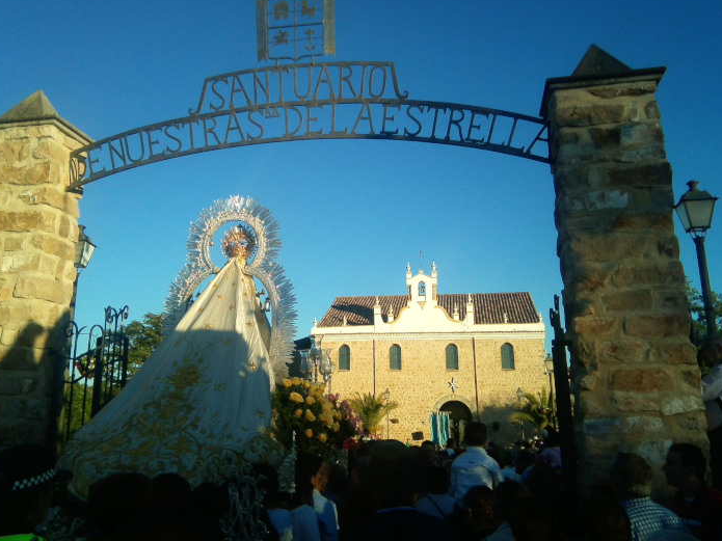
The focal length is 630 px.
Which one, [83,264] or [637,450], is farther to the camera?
[83,264]

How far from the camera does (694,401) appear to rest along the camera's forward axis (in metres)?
4.84

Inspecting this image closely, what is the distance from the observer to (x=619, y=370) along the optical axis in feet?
16.3

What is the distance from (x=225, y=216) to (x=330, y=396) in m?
2.63

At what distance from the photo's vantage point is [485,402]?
1365 inches

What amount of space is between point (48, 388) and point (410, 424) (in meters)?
30.7

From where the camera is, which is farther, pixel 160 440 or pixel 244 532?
pixel 160 440

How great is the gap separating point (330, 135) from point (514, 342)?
30.5 meters

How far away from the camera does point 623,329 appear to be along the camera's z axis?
16.6ft

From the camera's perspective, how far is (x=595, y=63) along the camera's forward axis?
5.64 m

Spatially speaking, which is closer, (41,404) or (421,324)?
(41,404)

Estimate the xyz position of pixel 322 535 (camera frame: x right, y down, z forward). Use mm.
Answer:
(-254, 1742, 4183)

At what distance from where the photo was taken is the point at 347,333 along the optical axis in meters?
36.6

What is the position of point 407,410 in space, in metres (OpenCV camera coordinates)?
(2.59, 7.81, 35.39)

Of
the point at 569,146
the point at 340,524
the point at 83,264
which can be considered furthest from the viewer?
the point at 83,264

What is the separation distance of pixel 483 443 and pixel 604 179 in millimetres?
2426

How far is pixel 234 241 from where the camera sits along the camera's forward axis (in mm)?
7935

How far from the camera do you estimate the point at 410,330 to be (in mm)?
36183

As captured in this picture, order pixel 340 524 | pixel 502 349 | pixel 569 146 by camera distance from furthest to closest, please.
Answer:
pixel 502 349, pixel 569 146, pixel 340 524

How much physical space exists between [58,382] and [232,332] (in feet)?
5.58

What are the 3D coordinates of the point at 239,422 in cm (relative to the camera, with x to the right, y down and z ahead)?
(-108, 134, 560)

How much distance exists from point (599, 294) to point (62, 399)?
5.03m

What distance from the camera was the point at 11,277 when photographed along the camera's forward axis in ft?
19.8
